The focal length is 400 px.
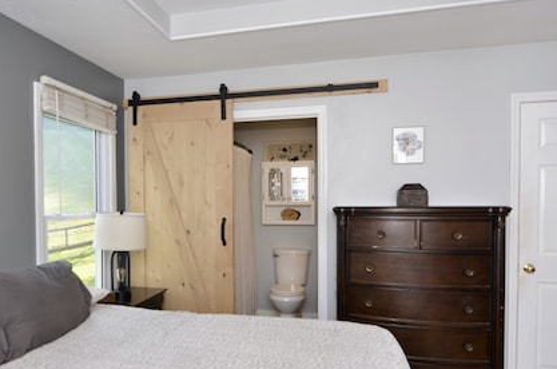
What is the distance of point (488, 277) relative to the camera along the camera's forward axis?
8.75 feet

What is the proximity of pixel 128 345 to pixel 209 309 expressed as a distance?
1.75 m

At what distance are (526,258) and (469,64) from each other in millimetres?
1435

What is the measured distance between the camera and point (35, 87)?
229cm

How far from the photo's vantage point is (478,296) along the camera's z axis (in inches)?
105

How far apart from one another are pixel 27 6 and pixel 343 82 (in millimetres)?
2186

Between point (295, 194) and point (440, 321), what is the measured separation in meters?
2.07

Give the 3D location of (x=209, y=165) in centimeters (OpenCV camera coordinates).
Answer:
(-59, -16, 329)

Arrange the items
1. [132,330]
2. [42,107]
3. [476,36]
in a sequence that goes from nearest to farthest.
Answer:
[132,330], [42,107], [476,36]

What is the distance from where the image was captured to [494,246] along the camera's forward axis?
266cm

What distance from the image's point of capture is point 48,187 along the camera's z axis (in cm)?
246

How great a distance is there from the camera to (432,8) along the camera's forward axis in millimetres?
2418

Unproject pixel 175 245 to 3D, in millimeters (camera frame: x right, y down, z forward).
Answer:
(-883, 519, 3289)

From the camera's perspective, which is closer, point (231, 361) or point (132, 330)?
point (231, 361)

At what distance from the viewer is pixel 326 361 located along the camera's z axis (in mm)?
1437

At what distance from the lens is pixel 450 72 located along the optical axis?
314 centimetres

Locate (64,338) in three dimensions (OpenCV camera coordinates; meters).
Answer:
(-0.90, 0.65, 1.54)

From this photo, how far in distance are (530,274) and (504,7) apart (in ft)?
5.90

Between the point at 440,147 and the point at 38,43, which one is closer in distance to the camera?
the point at 38,43

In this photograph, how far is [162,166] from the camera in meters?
3.33

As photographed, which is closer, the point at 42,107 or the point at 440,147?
the point at 42,107

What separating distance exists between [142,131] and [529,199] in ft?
9.83

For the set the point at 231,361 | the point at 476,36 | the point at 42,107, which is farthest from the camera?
the point at 476,36
